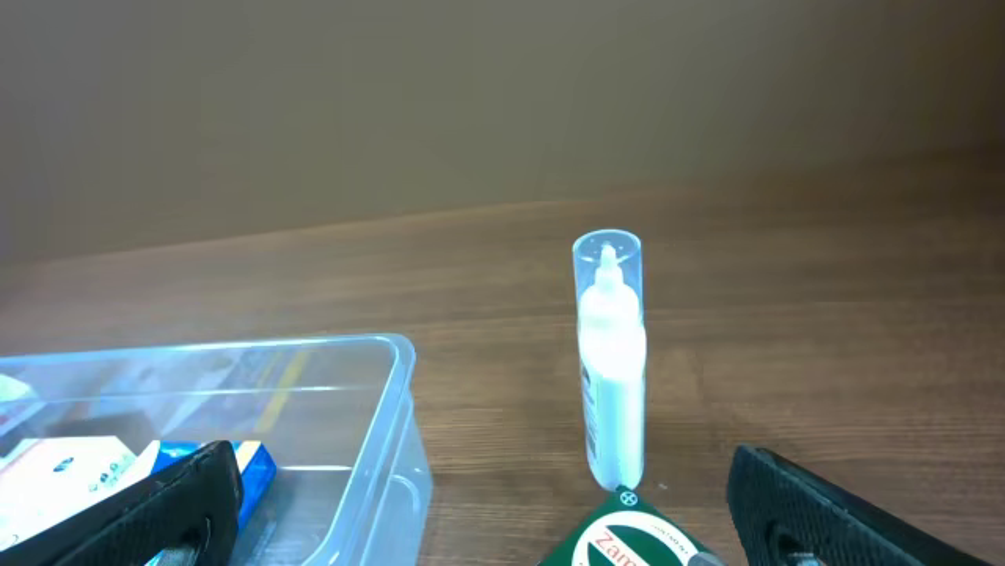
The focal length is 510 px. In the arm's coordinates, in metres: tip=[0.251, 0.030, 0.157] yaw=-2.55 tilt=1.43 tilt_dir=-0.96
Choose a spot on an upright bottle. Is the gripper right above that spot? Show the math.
Upright bottle: at (610, 362)
Where the gripper would land: below the picture
Gap right in the picture ≈ 0.037 m
Gap up in the picture ≈ 0.103 m
Picture right, in the arm's axes = (cos(yaw), sin(yaw)) = (cos(-2.55), sin(-2.55)) = (-0.830, -0.558)
Picture up, in the arm's axes = (-sin(yaw), cos(yaw)) = (0.558, -0.830)
Move = gap right × picture right + gap up × picture up = 0.037 × (-0.830, -0.558) + 0.103 × (0.558, -0.830) = (0.027, -0.106) m
Goal = tip + move = (0.251, 0.030) + (0.027, -0.106) = (0.278, -0.076) m
Distance to move = √(0.027² + (-0.106)²) = 0.109 m
Lined up (within 0.02 m)? 0.109 ≥ 0.02, so no
